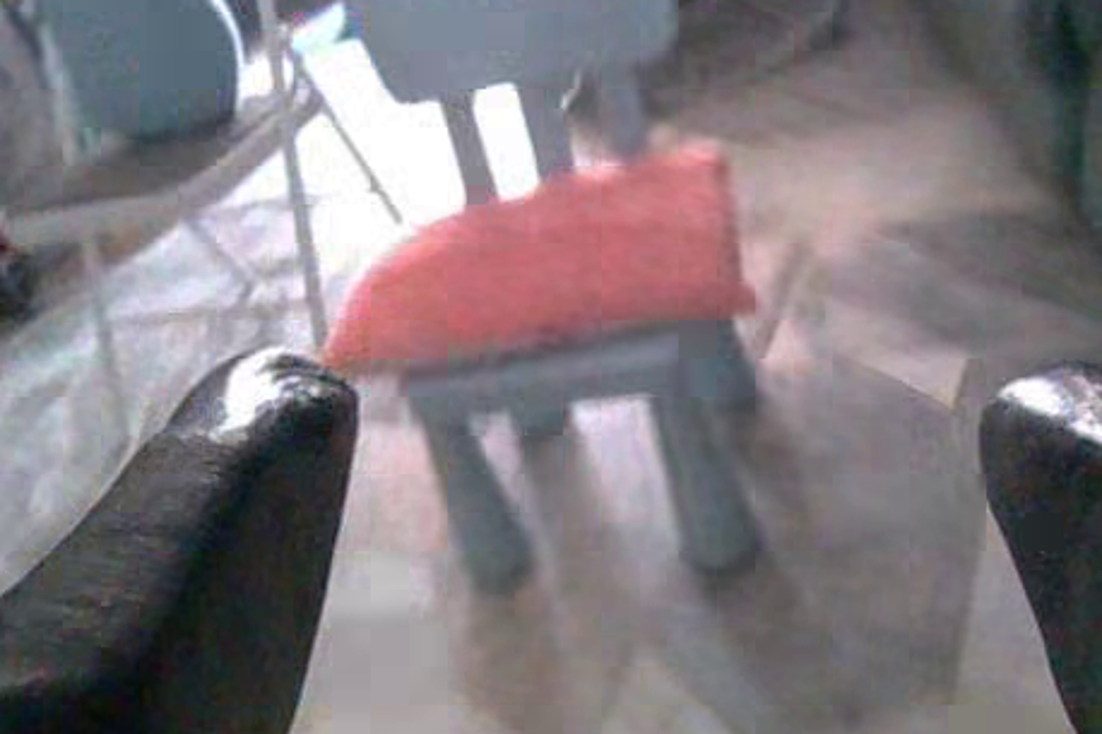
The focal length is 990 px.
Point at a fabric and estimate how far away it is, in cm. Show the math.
Pixel: (614, 249)
Edges: (353, 291), (735, 228)
Span in the image = √((735 − 353)² + (291 − 228)²) = 387 px
Real span ≈ 39.1 cm
Depth = focal length × real span / span in the image = 990 × 39.1 / 387 = 100.0 cm
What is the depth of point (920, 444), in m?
1.077
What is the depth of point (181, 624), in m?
0.064
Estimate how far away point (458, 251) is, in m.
0.987
